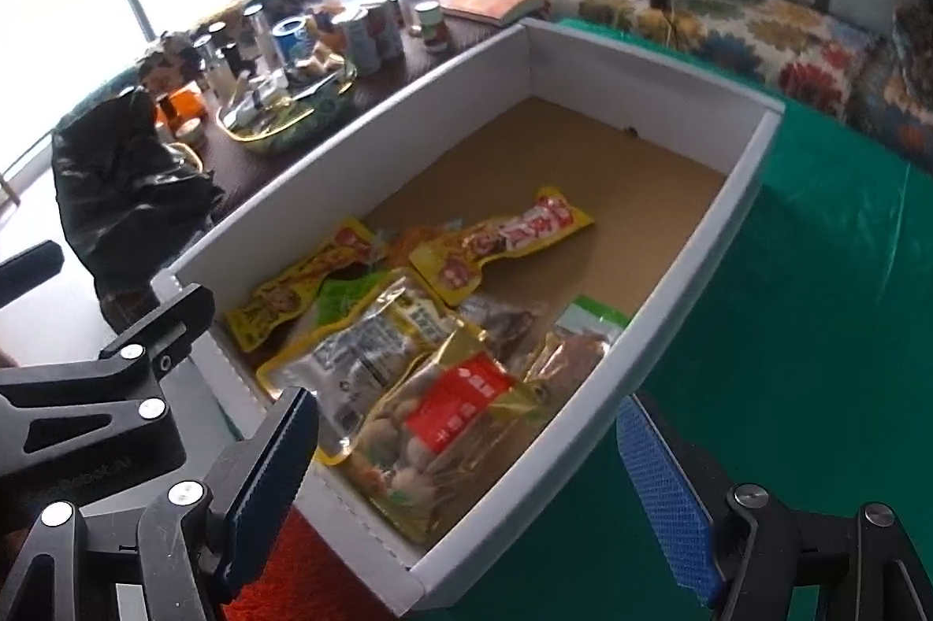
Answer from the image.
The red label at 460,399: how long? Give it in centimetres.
6.9
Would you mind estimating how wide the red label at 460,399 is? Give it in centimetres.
3.6
